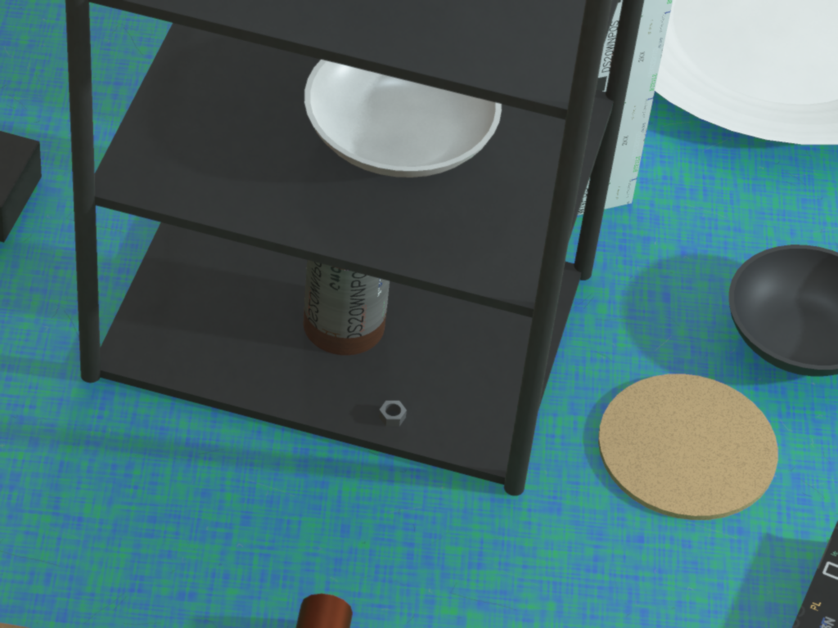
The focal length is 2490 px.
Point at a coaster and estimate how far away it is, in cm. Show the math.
Pixel: (687, 446)
Opposite edges: (600, 423), (775, 470)
Apparent size = √((775 − 600)² + (470 − 423)²) = 181 px
Real size ≈ 9.9 cm
Distance = focal length × real size / apparent size = 2490 × 9.9 / 181 = 136.2 cm
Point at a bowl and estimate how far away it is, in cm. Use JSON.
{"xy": [790, 307], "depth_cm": 143.9}
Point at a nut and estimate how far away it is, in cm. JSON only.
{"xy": [394, 408], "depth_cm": 136.1}
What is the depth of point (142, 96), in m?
1.312
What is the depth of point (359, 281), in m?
1.341
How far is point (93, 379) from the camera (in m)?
1.366
